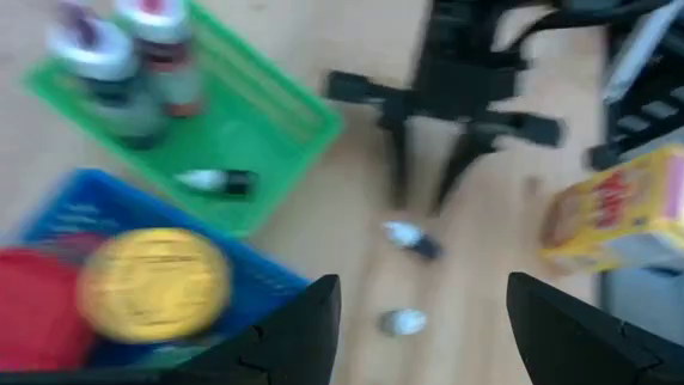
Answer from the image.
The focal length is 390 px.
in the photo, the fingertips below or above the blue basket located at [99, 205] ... below
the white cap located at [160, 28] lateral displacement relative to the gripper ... left: 13.2 centimeters
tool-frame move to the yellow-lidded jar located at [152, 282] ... left: 11.3 centimeters, down: 2.8 centimeters, forward: 5.2 centimeters
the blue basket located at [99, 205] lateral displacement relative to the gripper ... left: 18.4 centimeters
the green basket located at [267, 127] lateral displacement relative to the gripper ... left: 10.6 centimeters
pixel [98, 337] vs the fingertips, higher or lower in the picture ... lower
